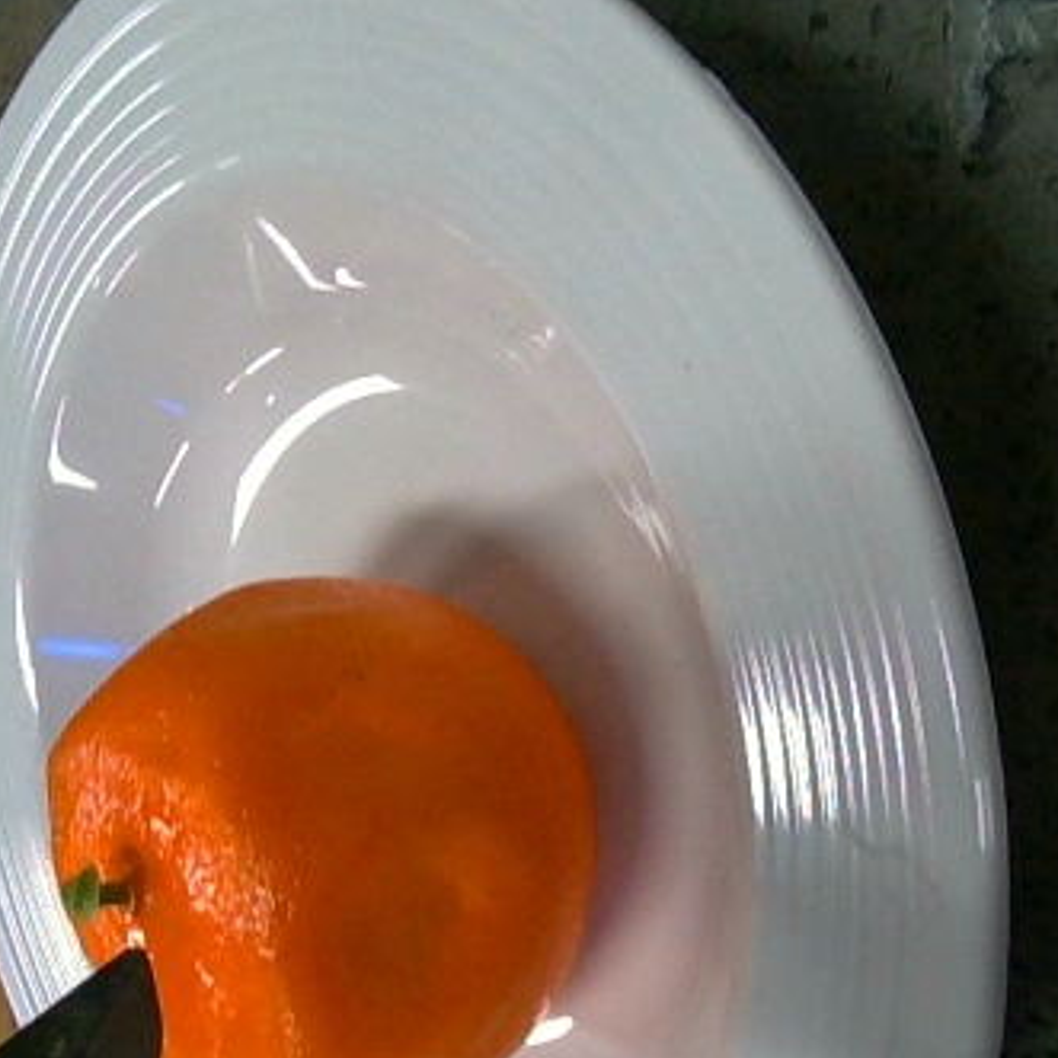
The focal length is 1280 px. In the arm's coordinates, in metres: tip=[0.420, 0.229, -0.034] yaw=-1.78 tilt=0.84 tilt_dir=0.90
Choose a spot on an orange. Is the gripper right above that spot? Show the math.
Orange: at (324, 794)
Spot straight below the gripper: (848, 895)
Gap right in the picture ≈ -0.054 m
Gap up in the picture ≈ 0.003 m
Picture right, in the arm's axes = (cos(yaw), sin(yaw)) = (cos(-1.78), sin(-1.78)) = (-0.208, -0.978)
Picture up, in the arm's axes = (-sin(yaw), cos(yaw)) = (0.978, -0.208)
Move = gap right × picture right + gap up × picture up = -0.054 × (-0.208, -0.978) + 0.003 × (0.978, -0.208) = (0.014, 0.052) m
New position = tip + move = (0.420, 0.229) + (0.014, 0.052) = (0.434, 0.281) m
Distance to move = √(0.014² + 0.052²) = 0.054 m
Lined up (within 0.02 m)? 0.054 ≥ 0.02, so no
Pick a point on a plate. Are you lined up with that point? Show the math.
Plate: at (372, 257)
Spot straight below the gripper: (848, 895)
Gap right in the picture ≈ -0.081 m
Gap up in the picture ≈ 0.066 m
Picture right, in the arm's axes = (cos(yaw), sin(yaw)) = (cos(-1.78), sin(-1.78)) = (-0.208, -0.978)
Picture up, in the arm's axes = (-sin(yaw), cos(yaw)) = (0.978, -0.208)
Move = gap right × picture right + gap up × picture up = -0.081 × (-0.208, -0.978) + 0.066 × (0.978, -0.208) = (0.081, 0.065) m
New position = tip + move = (0.420, 0.229) + (0.081, 0.065) = (0.501, 0.294) m
Distance to move = √(0.081² + 0.065²) = 0.104 m
Lined up (within 0.02 m)? 0.104 ≥ 0.02, so no
